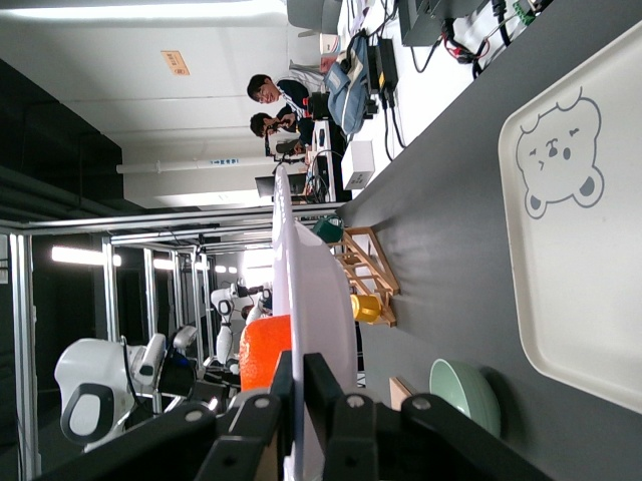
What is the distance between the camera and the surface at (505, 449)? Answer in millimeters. 97 mm
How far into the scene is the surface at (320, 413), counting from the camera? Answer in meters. 0.118 m
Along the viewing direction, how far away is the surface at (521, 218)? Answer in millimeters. 413 mm
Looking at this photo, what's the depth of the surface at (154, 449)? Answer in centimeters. 9.6 cm
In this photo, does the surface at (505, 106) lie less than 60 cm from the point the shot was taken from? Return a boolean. True
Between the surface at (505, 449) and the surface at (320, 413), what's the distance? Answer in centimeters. 5.1 cm
